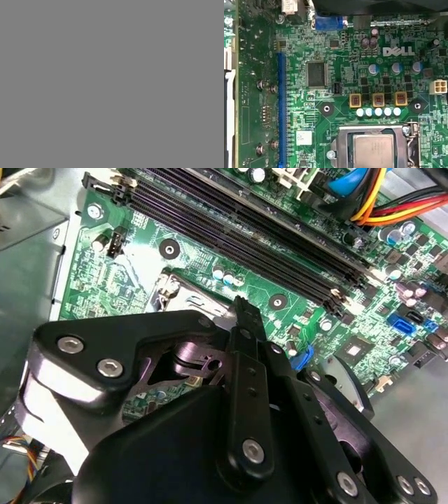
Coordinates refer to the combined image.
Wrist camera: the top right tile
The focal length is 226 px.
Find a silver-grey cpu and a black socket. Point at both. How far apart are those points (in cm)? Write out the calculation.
Silver-grey cpu: at (374, 153), depth ≈ 18.0 cm
Black socket: at (346, 154), depth ≈ 18.3 cm
Offset across the image ≈ 2.2 cm
Depth offset = 18.3 - 18.0 = 0.3 cm
Total distance = sqrt(offset across the image^2 + depth offset^2) = sqrt(2.2^2 + 0.3^2) = 2.2 cm
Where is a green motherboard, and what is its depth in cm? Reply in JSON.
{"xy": [336, 77], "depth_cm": 19.0}
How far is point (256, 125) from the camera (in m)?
0.138
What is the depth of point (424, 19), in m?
0.189
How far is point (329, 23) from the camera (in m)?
0.179
